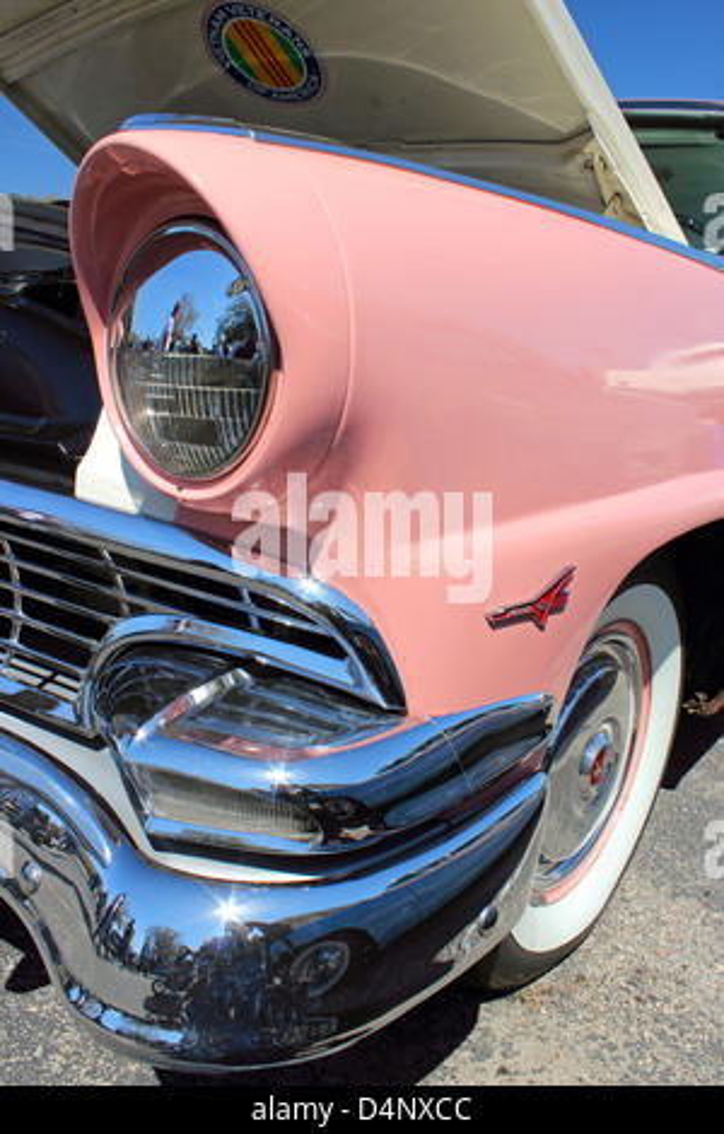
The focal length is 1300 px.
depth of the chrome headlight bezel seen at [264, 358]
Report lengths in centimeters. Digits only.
99.2
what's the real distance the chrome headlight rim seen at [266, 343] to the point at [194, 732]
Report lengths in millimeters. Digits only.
312
